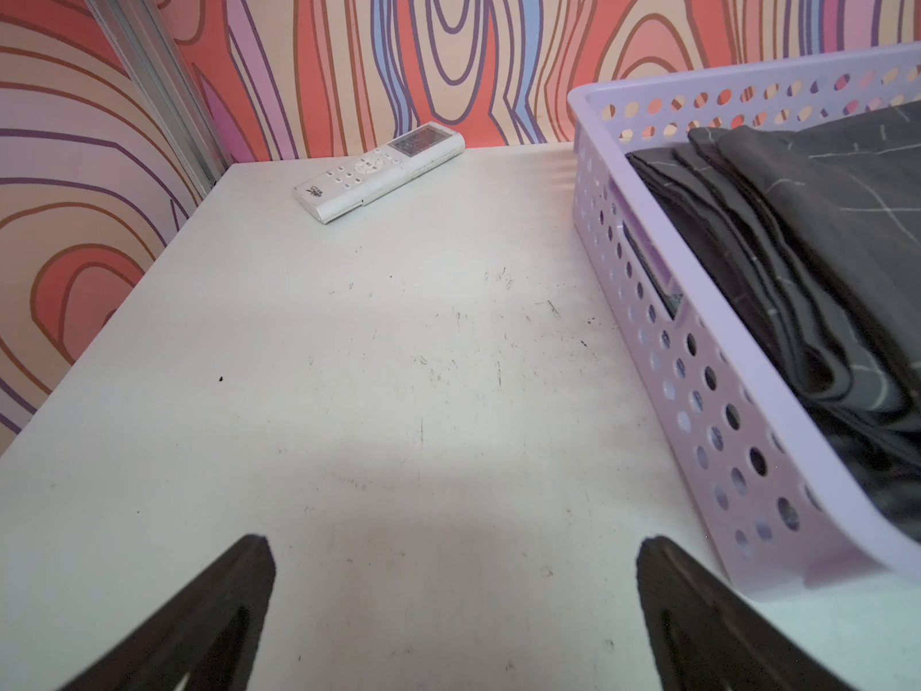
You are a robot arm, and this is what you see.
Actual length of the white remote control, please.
~16 centimetres
